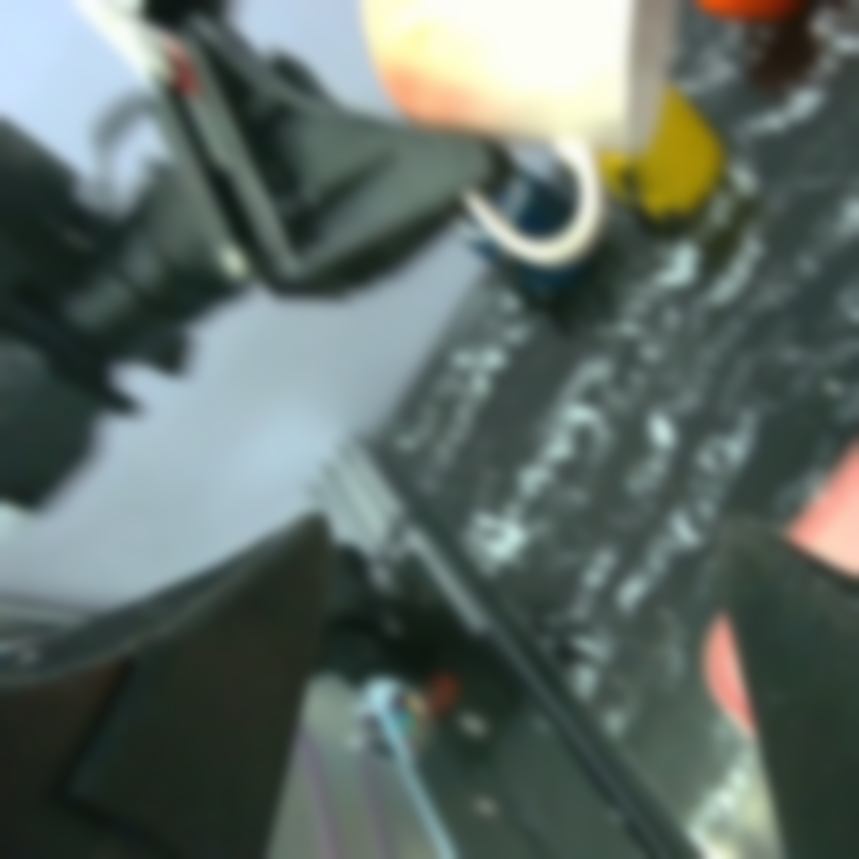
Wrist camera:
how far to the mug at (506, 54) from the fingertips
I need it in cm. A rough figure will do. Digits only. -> 16
